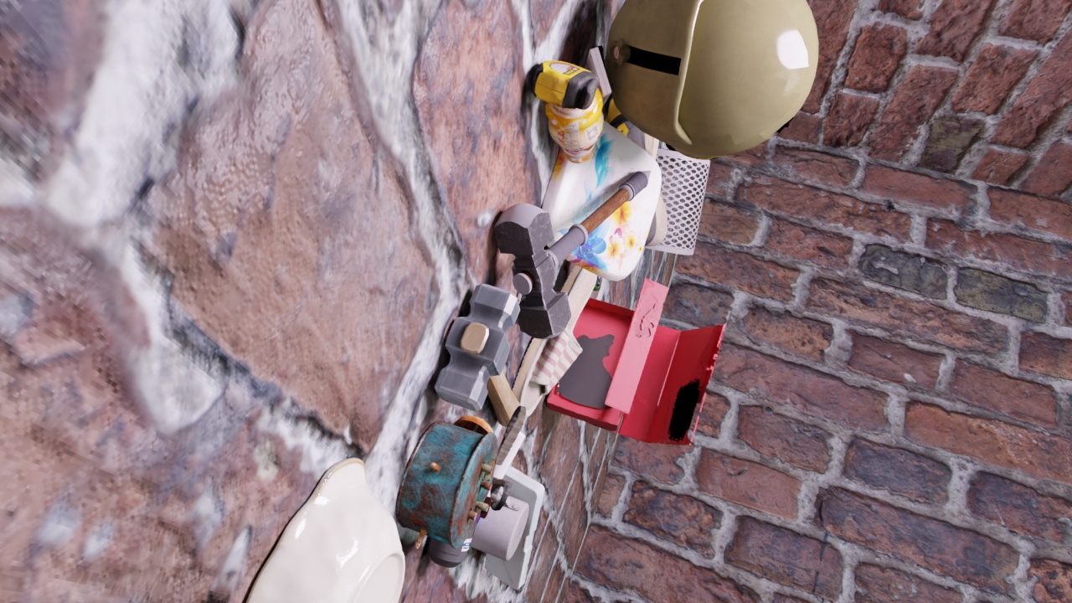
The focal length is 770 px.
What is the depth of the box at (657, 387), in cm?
128.6
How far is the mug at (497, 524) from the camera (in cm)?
102.3
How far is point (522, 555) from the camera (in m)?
1.091
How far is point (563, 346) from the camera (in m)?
1.091
